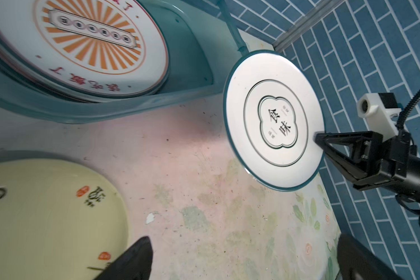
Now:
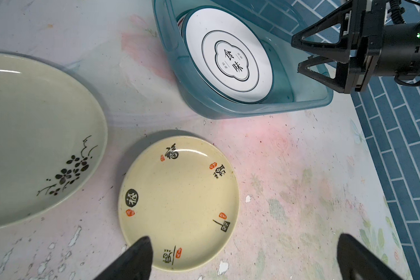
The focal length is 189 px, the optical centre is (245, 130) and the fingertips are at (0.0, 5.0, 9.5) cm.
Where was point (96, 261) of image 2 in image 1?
out of view
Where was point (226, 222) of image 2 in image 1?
[110, 264]
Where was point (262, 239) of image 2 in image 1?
[174, 261]
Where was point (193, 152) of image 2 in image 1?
[41, 180]
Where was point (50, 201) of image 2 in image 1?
out of view
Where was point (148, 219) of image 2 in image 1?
out of view
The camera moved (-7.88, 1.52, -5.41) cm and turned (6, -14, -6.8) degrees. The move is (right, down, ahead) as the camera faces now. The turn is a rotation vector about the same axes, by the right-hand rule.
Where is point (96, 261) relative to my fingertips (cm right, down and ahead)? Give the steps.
In image 1: out of view, so can't triangulate
Depth: about 18.5 cm
Right of the camera: about -14.6 cm
Down from the camera: about 12.0 cm
From the fingertips = (right, down, depth) - fingertips = (-14.6, 12.0, 18.5) - (0.0, 5.0, 9.5) = (-14.6, 7.0, 9.0) cm
Between the fingers? no
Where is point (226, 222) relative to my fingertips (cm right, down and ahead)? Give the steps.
In image 1: (110, 264)
Lens distortion: small
Without the rotation = (110, 264) rotated by (-6, 14, 6.8) degrees = (149, 260)
Parallax in x = 149 - 226 = -77 px
Pixels from centre = 149 - 245 = -96 px
Depth = (focal length * move right - pixels from centre * move ahead) / parallax = (189 * (-7.88) - (-96) * (-5.41)) / (-77) = (-1489.32 - 519.36) / (-77) = -2008.68 / (-77) = 26.1 cm
Right of the camera: about -2.6 cm
Down from the camera: about 11.9 cm
From the fingertips = (right, down, depth) - fingertips = (-2.6, 11.9, 26.1) - (0.0, 5.0, 9.5) = (-2.6, 6.9, 16.6) cm
Between the fingers? no
